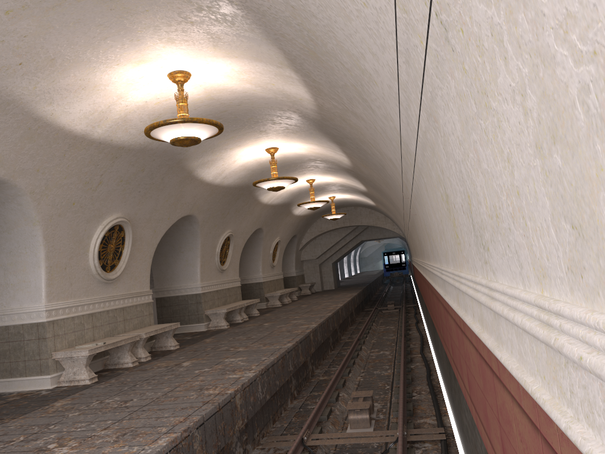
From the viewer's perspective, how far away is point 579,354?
85 centimetres

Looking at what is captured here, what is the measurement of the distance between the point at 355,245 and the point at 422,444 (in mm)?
22011

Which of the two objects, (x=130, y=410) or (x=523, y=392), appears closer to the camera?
(x=523, y=392)

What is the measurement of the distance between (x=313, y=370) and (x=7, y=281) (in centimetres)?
648

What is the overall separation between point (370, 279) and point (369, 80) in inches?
1299

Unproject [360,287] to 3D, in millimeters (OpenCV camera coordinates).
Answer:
(2921, 3071, 26570)

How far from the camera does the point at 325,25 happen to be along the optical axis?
359cm

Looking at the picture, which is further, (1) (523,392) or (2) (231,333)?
(2) (231,333)

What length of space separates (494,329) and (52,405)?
626 cm

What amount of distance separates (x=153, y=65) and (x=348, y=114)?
2474 mm

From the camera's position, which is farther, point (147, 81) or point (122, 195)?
point (122, 195)

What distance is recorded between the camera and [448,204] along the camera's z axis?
267 cm

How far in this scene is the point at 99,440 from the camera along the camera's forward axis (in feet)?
15.5

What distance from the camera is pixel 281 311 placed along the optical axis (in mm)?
17111

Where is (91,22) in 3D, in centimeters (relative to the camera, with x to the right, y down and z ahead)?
(-210, -204, 522)

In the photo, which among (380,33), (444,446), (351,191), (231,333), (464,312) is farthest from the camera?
(351,191)

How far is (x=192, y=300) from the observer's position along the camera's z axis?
13.7 meters

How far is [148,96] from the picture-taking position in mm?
7233

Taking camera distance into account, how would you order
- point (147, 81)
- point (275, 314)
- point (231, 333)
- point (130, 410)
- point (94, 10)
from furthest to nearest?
point (275, 314) → point (231, 333) → point (147, 81) → point (130, 410) → point (94, 10)

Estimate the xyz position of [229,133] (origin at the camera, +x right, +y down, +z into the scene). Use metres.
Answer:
(-1.36, -1.75, 9.79)

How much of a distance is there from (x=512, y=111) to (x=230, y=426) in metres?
5.59

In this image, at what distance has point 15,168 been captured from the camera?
6616 mm

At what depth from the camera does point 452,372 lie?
21.4 ft
